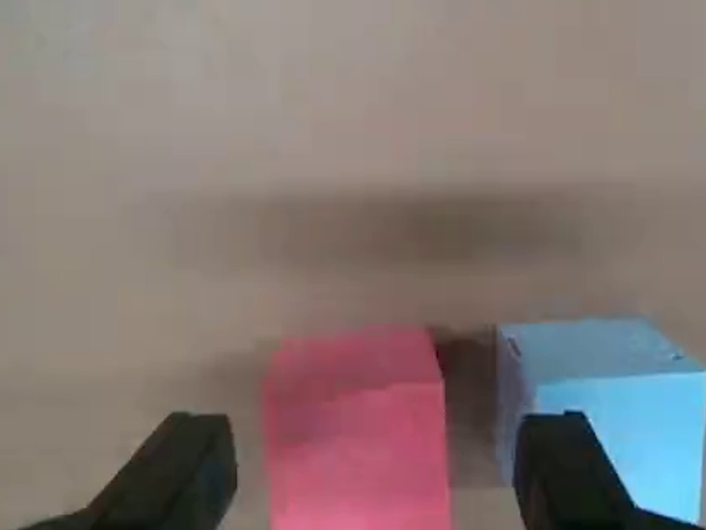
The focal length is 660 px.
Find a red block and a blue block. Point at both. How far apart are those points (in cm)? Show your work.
Red block: pixel (355, 401), depth ≈ 21.5 cm
Blue block: pixel (616, 372), depth ≈ 22.8 cm
Gap across the image ≈ 8.9 cm
Depth gap = 22.8 - 21.5 = 1.3 cm
Straight-line distance = sqrt(gap across the image^2 + depth gap^2) = sqrt(8.9^2 + 1.3^2) = 9.0 cm
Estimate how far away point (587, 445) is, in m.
0.122
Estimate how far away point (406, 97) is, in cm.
25.6
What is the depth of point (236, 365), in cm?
26.7
